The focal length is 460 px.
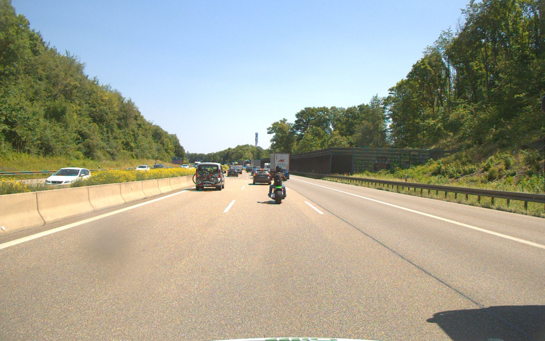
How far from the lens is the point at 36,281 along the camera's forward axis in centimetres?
621

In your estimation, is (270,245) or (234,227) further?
(234,227)

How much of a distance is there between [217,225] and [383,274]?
6.46m

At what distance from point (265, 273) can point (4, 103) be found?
6338 cm

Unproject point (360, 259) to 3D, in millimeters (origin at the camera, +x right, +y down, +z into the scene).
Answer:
(1466, 1538, 8051)

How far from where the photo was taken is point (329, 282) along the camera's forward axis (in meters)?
6.32

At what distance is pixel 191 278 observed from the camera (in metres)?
6.52

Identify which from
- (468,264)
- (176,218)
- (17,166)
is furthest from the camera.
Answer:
(17,166)

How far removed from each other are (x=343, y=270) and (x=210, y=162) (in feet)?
80.3

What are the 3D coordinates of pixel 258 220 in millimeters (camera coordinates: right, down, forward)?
(-560, 1524, 14010)

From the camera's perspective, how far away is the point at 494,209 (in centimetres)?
1927

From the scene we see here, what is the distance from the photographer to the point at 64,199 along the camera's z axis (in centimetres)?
1338

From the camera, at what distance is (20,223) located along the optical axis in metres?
10.7

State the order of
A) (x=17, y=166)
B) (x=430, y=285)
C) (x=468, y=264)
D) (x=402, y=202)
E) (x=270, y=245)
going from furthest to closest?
(x=17, y=166) > (x=402, y=202) > (x=270, y=245) > (x=468, y=264) > (x=430, y=285)

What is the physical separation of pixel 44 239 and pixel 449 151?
190 feet

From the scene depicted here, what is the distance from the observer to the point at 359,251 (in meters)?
8.74

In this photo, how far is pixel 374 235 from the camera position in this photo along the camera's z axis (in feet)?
36.3

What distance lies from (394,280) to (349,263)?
44.2 inches

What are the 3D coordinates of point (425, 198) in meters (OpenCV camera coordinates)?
(8.67, 1.69, 26.80)

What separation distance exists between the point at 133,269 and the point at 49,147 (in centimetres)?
7277

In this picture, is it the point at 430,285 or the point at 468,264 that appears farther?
the point at 468,264

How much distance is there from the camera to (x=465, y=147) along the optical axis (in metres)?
61.4
